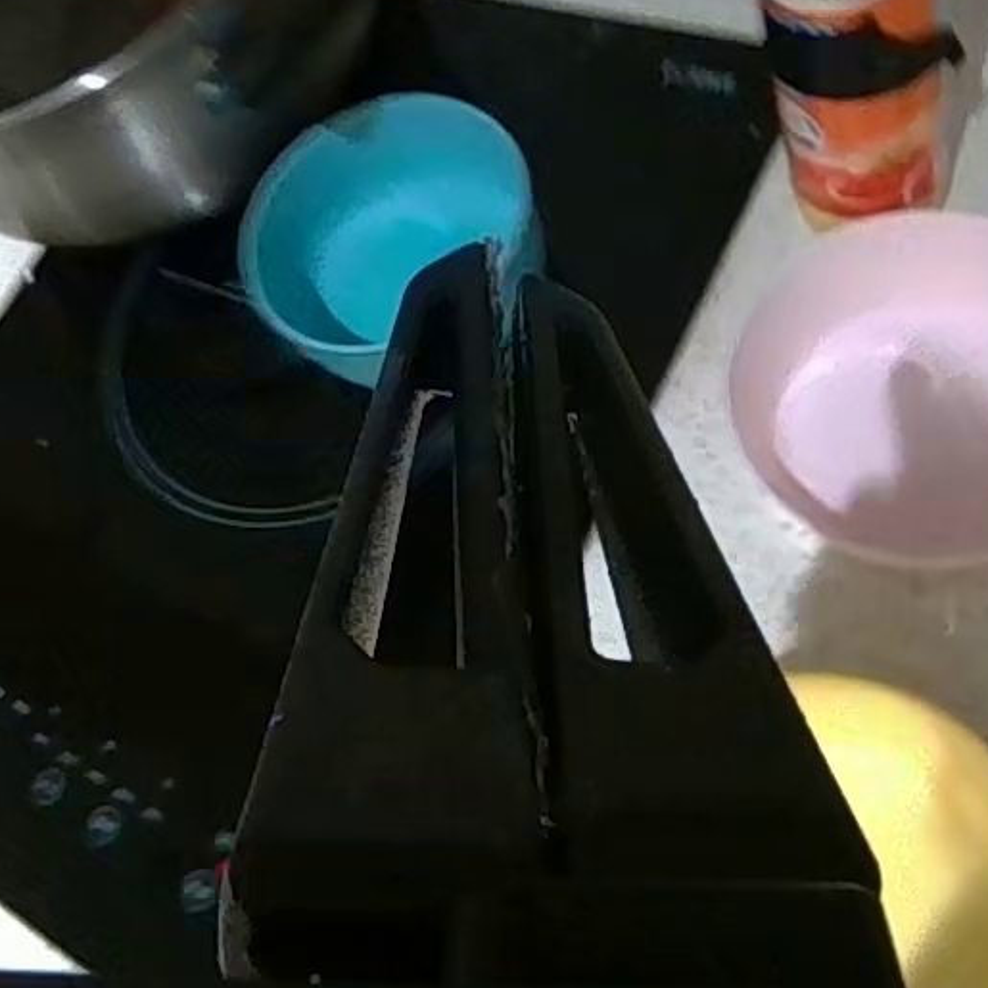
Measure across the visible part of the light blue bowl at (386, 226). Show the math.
True size ≈ 12.0 cm
Opposite edges: (253, 313), (515, 143)
Size in pixels = sqrt((515 - 253)^2 + (313 - 143)^2) = 312 px
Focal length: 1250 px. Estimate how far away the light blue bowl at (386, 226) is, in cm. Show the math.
Depth = focal length * true size / size in pixels = 1250 * 12.0 / 312 = 48.1 cm
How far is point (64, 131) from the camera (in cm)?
48.1
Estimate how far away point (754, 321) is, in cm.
46.0
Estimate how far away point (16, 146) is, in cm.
48.7
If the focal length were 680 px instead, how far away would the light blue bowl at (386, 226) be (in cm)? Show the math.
Depth = focal length * true size / size in pixels = 680 * 12.0 / 312 = 26.2 cm
